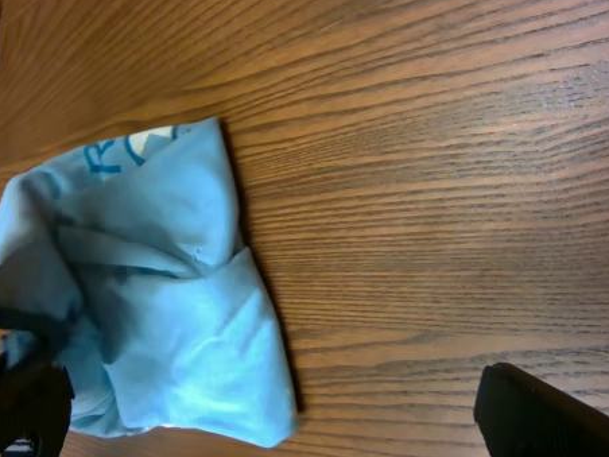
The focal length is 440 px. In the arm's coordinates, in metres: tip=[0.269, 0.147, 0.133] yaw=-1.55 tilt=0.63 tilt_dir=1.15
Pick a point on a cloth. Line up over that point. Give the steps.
Cloth: pixel (120, 258)
Spot straight below the gripper: (437, 255)
Offset right in the picture: about -0.183 m
Offset up in the picture: about -0.020 m
Picture right, in the arm's axes = (cos(yaw), sin(yaw)) = (cos(-1.55), sin(-1.55)) = (0.021, -1.000)
Picture up, in the arm's axes = (-sin(yaw), cos(yaw)) = (1.000, 0.021)
Move = offset right * picture right + offset up * picture up = -0.183 * (0.021, -1.000) + (-0.020) * (1.000, 0.021) = (-0.024, 0.183) m
Goal = tip + move = (0.269, 0.147) + (-0.024, 0.183) = (0.245, 0.330) m
Distance to move = sqrt((-0.024)^2 + 0.183^2) = 0.185 m
Already lined up (within 0.02 m)? 0.185 >= 0.02, so no
